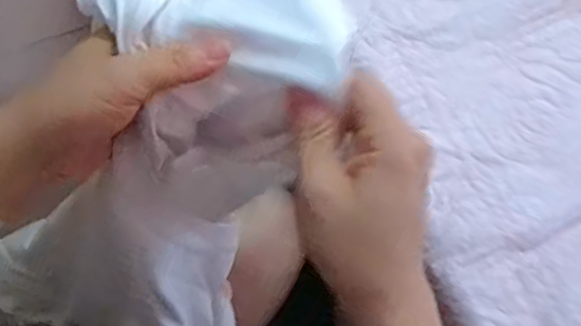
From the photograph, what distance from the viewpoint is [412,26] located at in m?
0.47

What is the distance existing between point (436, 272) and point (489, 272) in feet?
0.11

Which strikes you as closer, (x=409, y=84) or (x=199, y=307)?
(x=199, y=307)

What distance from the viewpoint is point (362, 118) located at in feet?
0.94

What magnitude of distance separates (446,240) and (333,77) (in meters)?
0.19

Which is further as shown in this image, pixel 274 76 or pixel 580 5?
pixel 580 5

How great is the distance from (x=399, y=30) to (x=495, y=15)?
0.07 m

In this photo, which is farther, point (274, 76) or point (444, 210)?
point (444, 210)

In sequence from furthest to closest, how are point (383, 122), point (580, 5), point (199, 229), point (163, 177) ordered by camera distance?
point (580, 5), point (199, 229), point (163, 177), point (383, 122)

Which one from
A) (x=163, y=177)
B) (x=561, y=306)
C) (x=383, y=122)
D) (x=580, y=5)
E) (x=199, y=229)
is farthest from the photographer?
(x=580, y=5)

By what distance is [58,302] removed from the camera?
1.419 ft

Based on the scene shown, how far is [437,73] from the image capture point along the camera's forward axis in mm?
462

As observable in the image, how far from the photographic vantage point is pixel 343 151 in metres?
0.29

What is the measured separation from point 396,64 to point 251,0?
17.3 centimetres

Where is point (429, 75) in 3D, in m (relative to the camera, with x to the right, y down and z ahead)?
(0.092, -0.060, 0.461)

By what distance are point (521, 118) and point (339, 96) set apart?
0.22 meters

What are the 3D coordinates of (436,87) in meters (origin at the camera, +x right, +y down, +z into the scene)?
(0.096, -0.052, 0.460)

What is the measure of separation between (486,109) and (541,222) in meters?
0.08

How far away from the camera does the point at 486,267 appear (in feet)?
1.43

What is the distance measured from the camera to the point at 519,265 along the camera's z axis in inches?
17.35

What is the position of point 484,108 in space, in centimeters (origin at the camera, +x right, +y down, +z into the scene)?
(12.8, -3.7, 46.4)

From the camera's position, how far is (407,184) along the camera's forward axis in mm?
276

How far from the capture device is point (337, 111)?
0.960 ft
